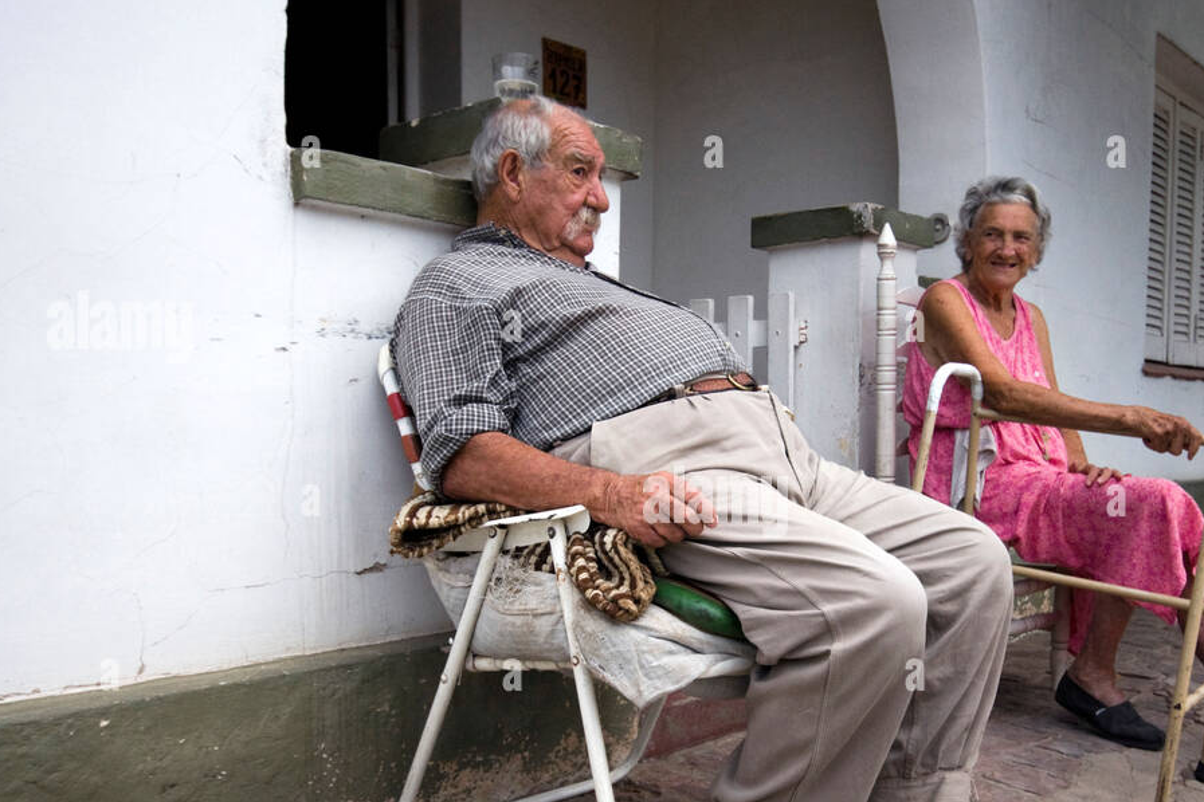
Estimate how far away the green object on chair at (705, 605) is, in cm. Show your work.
Edges: (653, 595), (747, 642)
True span ≈ 17.8 cm
Apparent span = √((747 − 653)² + (642 − 595)²) = 105 px
Focal length ≈ 1200 px
Distance from the camera = focal length × true span / apparent span = 1200 × 17.8 / 105 = 203.4 cm
